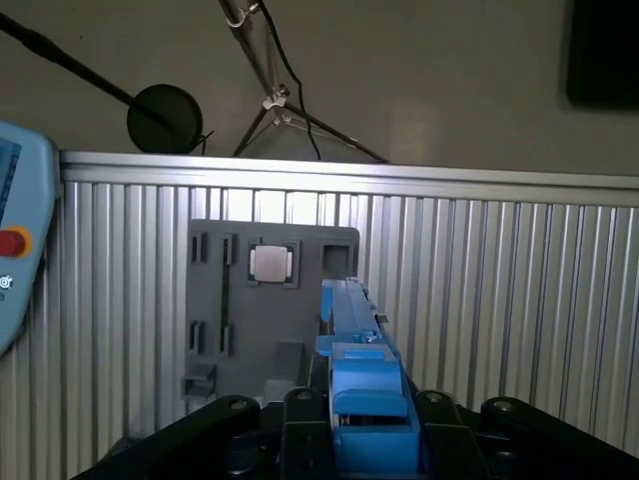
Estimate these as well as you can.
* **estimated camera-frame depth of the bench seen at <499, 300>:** 0.486 metres
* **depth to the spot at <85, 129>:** 1.279 metres
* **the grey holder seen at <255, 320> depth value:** 0.475 metres
